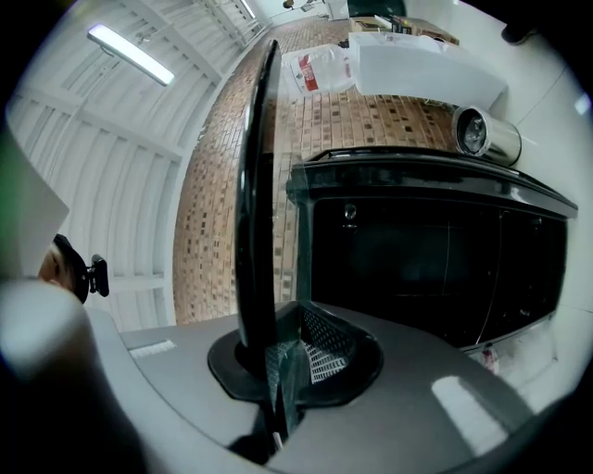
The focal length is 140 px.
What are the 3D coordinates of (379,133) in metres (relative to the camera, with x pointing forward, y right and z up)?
(0.603, 0.443, 0.566)

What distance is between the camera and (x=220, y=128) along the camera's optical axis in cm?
107.8

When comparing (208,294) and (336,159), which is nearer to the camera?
(336,159)

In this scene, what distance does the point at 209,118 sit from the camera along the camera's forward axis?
1217 mm

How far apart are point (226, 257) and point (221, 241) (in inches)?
4.83

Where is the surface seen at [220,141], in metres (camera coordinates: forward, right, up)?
(1.038, -0.713, 0.877)

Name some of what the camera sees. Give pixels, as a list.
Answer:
- water jug [319,69]
- steel canister [481,135]
- shelf [256,184]

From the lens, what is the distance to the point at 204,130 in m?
1.205

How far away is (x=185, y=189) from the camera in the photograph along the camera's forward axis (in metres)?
1.144

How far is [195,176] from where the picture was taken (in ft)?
3.635

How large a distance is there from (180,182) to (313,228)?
171.8 centimetres

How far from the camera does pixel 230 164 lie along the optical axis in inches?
37.19

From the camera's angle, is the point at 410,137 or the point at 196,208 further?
the point at 196,208

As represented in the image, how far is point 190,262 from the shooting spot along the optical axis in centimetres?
100.0

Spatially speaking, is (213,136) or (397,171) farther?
(213,136)

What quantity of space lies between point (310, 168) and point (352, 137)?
2.233 feet

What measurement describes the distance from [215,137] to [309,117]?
961 millimetres

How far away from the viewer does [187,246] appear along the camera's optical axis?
3.386ft
